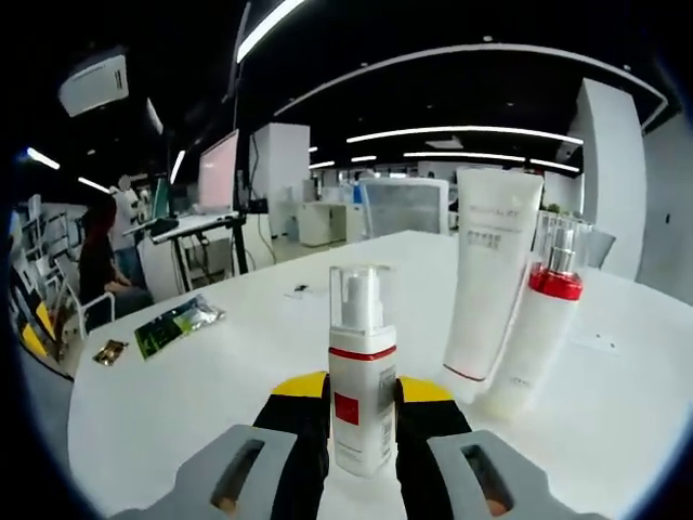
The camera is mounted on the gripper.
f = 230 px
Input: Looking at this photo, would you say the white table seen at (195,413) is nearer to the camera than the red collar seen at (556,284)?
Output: no
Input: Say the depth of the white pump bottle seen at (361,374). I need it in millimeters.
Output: 94 millimeters
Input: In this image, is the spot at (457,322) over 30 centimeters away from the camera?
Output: no
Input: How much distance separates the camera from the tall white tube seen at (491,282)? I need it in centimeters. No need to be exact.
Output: 13 centimeters
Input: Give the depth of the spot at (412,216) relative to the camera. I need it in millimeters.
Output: 1055 millimeters
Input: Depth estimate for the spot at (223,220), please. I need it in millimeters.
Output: 527 millimeters
